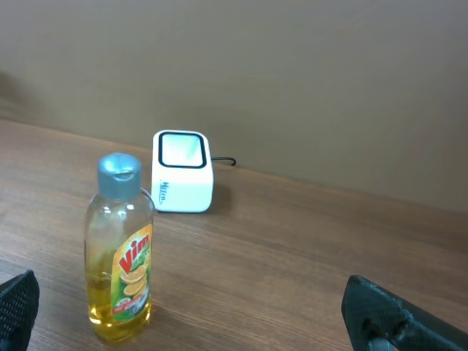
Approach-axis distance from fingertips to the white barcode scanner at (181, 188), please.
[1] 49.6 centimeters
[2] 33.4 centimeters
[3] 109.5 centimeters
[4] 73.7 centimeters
2
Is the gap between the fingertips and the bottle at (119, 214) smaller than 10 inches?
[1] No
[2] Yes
2
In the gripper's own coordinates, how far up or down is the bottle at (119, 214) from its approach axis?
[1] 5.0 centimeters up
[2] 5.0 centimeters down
2
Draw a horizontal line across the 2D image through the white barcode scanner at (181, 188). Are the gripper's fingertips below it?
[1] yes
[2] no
1
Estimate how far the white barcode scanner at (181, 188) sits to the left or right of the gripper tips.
1.5 centimeters left
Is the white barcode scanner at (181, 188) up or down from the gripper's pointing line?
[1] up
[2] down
2
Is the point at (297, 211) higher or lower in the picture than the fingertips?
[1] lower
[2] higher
2
